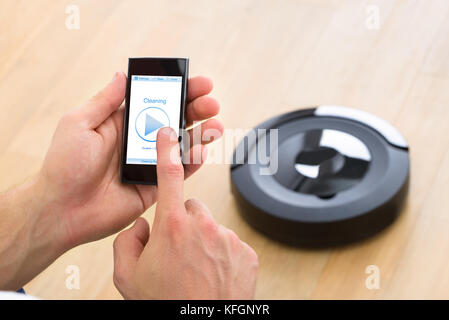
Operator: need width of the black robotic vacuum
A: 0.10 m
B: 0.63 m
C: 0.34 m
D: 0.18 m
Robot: C
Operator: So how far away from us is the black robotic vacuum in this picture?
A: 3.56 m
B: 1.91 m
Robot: B
